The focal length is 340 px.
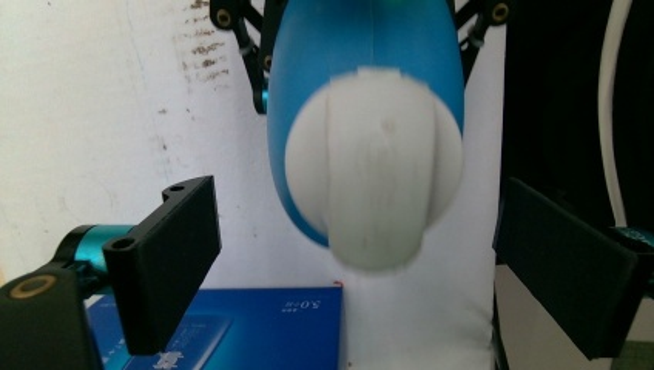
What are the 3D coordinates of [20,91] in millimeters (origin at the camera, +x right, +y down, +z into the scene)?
(-273, -83, 297)

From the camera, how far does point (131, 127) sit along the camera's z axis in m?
0.30

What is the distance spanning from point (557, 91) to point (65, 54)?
461mm

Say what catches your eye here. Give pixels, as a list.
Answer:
- white cap [374,168]

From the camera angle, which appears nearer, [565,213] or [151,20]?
[565,213]

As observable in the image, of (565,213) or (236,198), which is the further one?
(236,198)

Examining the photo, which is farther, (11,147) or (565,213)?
(11,147)

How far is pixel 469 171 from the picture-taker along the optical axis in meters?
0.29

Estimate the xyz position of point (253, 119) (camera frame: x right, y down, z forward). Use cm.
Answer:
(-6.3, -5.6, 28.7)

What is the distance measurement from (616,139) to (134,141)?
468 millimetres

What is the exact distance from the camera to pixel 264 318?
0.28 meters

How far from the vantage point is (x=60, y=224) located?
32.7cm

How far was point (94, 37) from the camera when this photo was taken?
0.28 metres

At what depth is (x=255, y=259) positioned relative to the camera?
32.2 centimetres

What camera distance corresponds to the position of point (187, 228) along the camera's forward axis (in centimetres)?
8.6

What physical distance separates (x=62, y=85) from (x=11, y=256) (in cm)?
19.2

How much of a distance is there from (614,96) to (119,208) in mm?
493

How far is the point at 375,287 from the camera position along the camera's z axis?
0.32 metres
